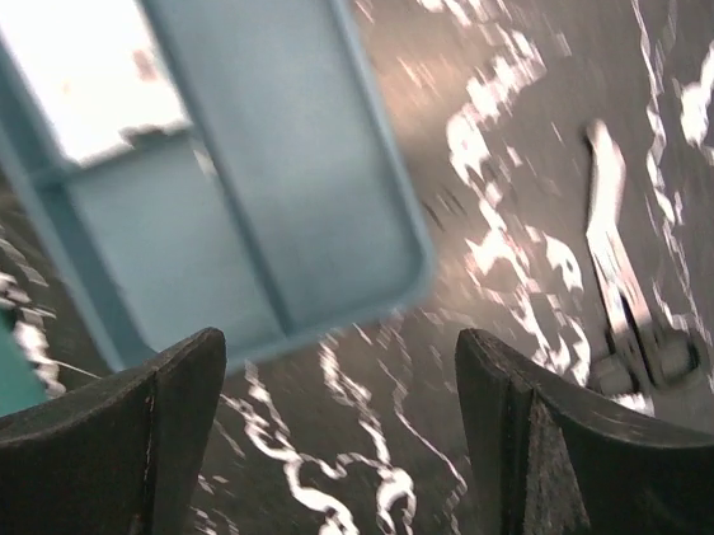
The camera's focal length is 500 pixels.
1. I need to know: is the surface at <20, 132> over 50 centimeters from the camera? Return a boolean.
false
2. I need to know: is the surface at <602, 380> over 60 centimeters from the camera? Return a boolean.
false
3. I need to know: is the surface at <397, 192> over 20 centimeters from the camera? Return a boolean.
true
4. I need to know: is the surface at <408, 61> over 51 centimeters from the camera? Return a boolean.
false
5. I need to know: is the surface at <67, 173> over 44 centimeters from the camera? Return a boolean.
false
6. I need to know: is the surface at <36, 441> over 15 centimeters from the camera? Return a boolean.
false
